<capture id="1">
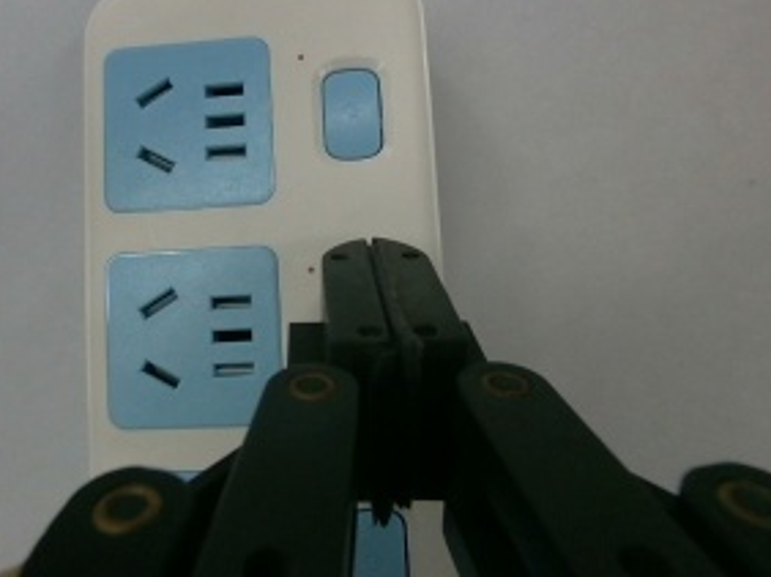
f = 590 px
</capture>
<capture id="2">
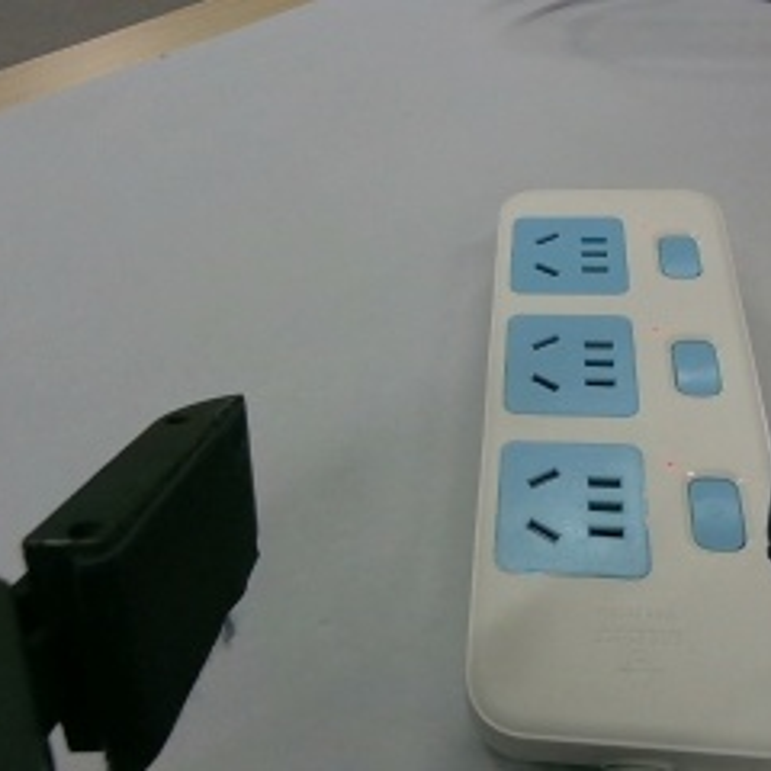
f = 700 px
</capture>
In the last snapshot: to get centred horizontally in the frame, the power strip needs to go left.
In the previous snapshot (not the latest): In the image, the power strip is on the left.
